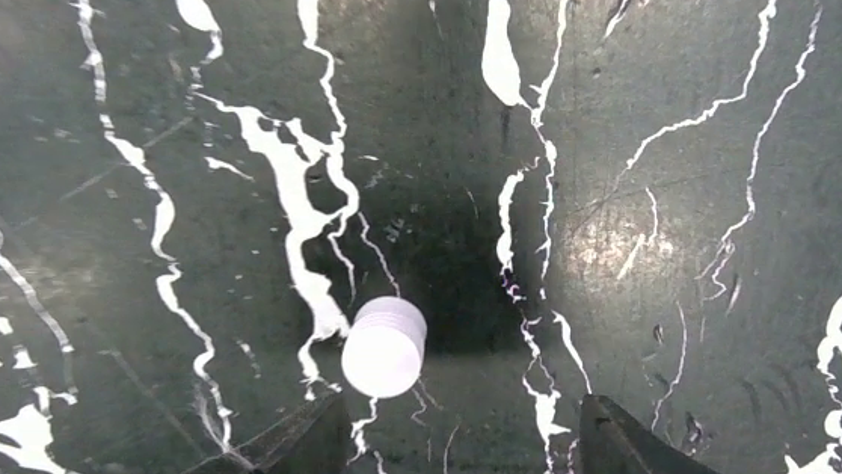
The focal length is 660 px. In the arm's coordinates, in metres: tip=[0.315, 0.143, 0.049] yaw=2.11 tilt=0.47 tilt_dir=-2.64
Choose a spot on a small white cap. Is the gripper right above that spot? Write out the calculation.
Small white cap: pixel (384, 347)
Spot straight below the gripper: (461, 340)
Error right in the image ~ -0.019 m
Error up in the image ~ 0.007 m
Image right, in the arm's axes = (cos(yaw), sin(yaw)) = (cos(2.11), sin(2.11)) = (-0.513, 0.858)
Image up, in the arm's axes = (-sin(yaw), cos(yaw)) = (-0.858, -0.513)
Move = error right * image right + error up * image up = -0.019 * (-0.513, 0.858) + 0.007 * (-0.858, -0.513) = (0.004, -0.020) m
New position = tip + move = (0.315, 0.143) + (0.004, -0.020) = (0.319, 0.123) m
Length of the move = sqrt(0.004**2 + (-0.020)**2) = 0.02040 m
Lined up (within 0.02 m)? 0.02040 >= 0.02, so no
